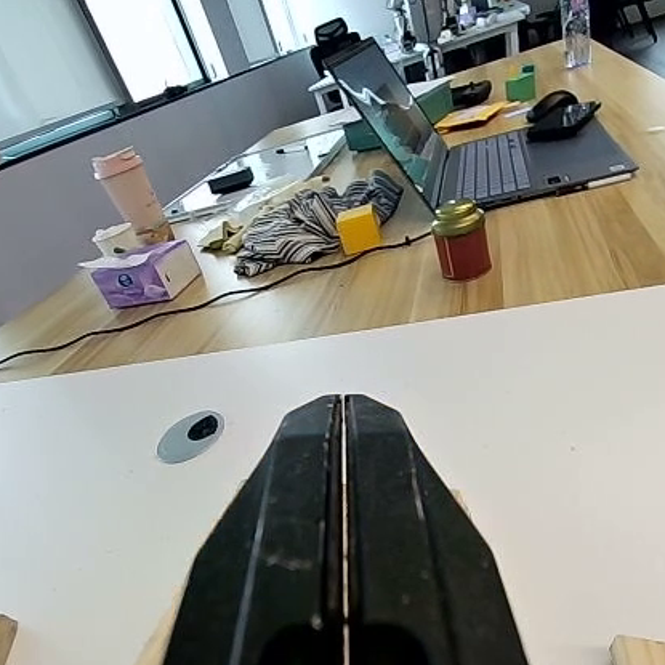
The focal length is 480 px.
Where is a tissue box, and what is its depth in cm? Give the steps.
Position in the image: (153, 274)
Endpoints: (98, 288), (196, 263)
Size in pixels = sqrt((196 - 98)^2 + (288 - 263)^2) = 101 px
Physical size ≈ 15.3 cm
Depth = focal length * physical size / size in pixels = 480 * 15.3 / 101 = 72.7 cm
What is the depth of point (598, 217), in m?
0.518
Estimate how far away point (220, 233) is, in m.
0.871
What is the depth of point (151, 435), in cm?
42.6
